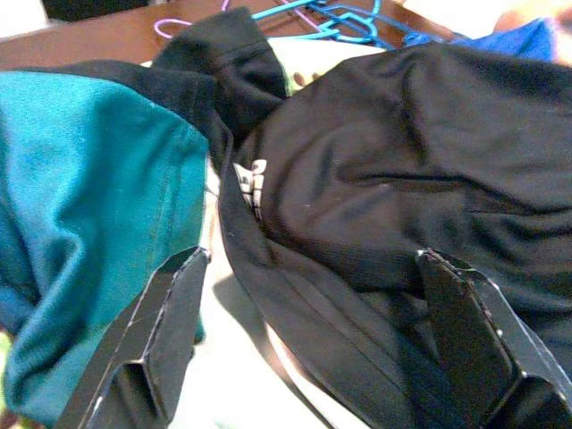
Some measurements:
So how far away from us is pixel (449, 391) in this picture? No need to be exact.
about 98 millimeters

So how far away from us is pixel (340, 172) in this picture? No need to be exact.
about 152 millimeters

So how far away from us is pixel (558, 251) in this picture? No need to be exact.
about 117 millimeters

So how far away from us is pixel (449, 391) in this picture? No need to be exact.
about 98 millimeters

So how far away from us is pixel (357, 170) in this picture? No need to be exact.
about 148 millimeters

